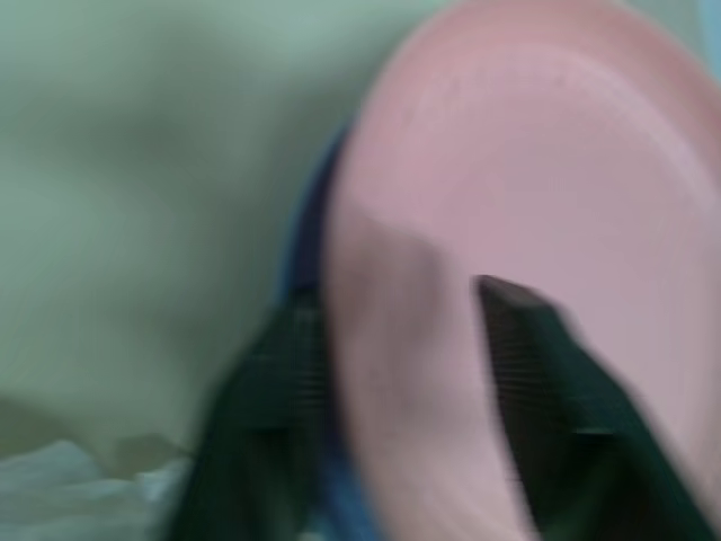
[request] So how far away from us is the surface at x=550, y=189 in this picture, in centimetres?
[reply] 15.6
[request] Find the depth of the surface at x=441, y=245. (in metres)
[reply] 0.125
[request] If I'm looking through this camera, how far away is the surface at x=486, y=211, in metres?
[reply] 0.140
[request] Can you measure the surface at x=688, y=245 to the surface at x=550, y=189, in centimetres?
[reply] 7.6
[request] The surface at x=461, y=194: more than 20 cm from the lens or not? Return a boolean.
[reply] false
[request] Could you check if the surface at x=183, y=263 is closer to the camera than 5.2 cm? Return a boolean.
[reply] false
